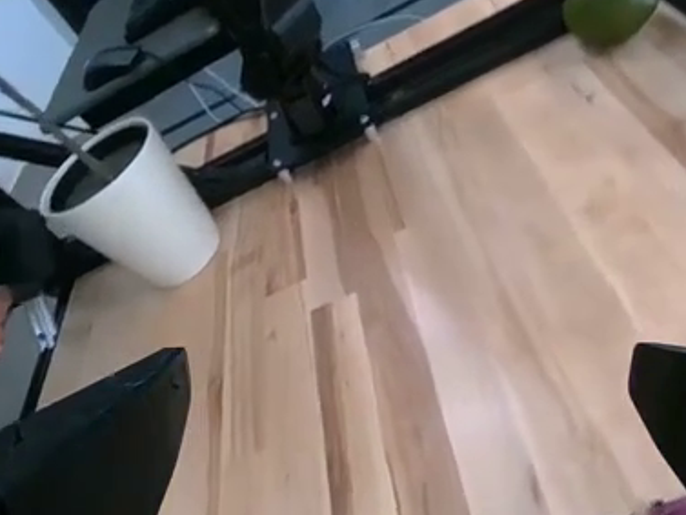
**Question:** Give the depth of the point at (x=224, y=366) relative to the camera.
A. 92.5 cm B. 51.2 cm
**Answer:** B

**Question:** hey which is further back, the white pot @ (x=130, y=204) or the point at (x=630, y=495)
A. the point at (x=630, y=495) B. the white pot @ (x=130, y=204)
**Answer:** B

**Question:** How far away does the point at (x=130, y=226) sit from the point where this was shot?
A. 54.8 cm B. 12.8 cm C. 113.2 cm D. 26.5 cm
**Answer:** A

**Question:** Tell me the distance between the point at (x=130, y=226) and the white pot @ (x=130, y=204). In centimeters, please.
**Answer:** 2.1 cm

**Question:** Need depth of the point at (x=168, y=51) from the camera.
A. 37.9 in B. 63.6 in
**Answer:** A

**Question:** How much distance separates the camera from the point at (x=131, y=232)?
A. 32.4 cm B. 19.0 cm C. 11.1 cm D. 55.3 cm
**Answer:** D

